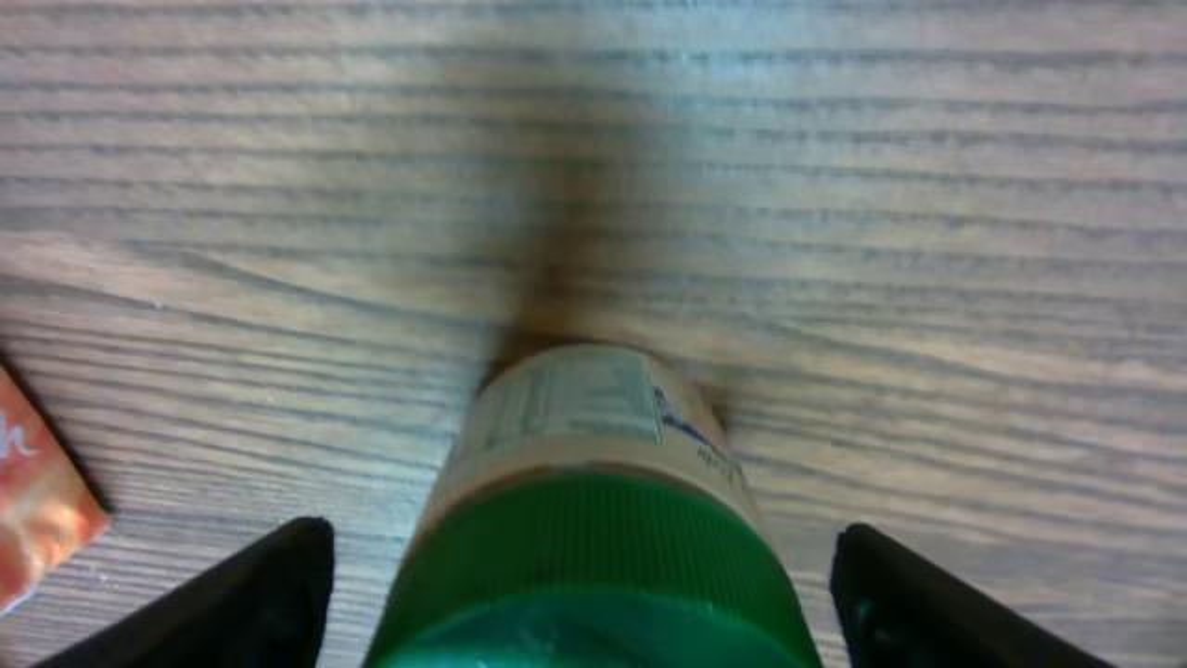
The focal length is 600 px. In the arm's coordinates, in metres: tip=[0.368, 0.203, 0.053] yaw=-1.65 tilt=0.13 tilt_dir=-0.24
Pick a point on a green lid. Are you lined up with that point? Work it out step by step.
Green lid: at (590, 568)
Spot straight below the gripper: (584, 400)
Offset right in the picture: about 0.000 m
Offset up in the picture: about 0.013 m (measured parallel to the ground, though from here the point appears below the landing spot)
Picture right, in the arm's axes = (cos(yaw), sin(yaw)) = (cos(-1.65), sin(-1.65)) = (-0.079, -0.997)
Picture up, in the arm's axes = (-sin(yaw), cos(yaw)) = (0.997, -0.079)
Move = offset right * picture right + offset up * picture up = 0.000 * (-0.079, -0.997) + 0.013 * (0.997, -0.079) = (0.013, -0.001) m
Goal = tip + move = (0.368, 0.203) + (0.013, -0.001) = (0.381, 0.202) m
Distance to move = sqrt(0.013^2 + (-0.001)^2) = 0.013 m
Lined up (within 0.02 m)? 0.013 < 0.02, so yes
